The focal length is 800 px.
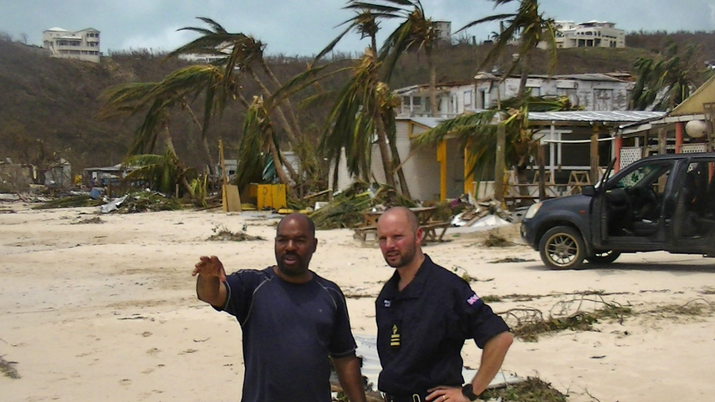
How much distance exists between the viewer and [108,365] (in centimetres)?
662

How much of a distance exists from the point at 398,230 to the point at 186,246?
1452cm

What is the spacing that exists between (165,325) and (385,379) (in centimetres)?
567

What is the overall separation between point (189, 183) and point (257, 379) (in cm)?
3356

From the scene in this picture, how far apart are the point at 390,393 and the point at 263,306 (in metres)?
0.61

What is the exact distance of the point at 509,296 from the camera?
955 centimetres

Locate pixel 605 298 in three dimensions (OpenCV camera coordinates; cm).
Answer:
(280, 111, 907)

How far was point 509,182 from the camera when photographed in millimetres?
21046

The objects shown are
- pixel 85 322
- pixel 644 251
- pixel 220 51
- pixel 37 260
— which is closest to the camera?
pixel 85 322

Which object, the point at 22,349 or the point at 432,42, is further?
the point at 432,42

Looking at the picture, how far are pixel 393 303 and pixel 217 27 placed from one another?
3099 cm

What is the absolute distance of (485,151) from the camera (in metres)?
21.4

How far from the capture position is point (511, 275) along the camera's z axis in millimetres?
11434

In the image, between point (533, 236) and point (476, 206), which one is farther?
point (476, 206)

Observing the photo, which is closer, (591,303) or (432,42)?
(591,303)

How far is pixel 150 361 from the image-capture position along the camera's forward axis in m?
6.78

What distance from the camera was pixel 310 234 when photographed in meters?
3.27

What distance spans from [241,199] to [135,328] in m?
23.6

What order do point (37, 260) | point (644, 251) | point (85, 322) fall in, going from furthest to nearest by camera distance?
point (37, 260) → point (644, 251) → point (85, 322)

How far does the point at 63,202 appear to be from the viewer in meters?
35.7

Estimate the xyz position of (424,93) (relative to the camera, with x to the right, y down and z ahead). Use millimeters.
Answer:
(3454, -5569, 41354)

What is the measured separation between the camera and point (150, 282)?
38.9 ft

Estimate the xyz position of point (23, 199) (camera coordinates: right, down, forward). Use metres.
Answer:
(-16.88, -0.09, 40.54)
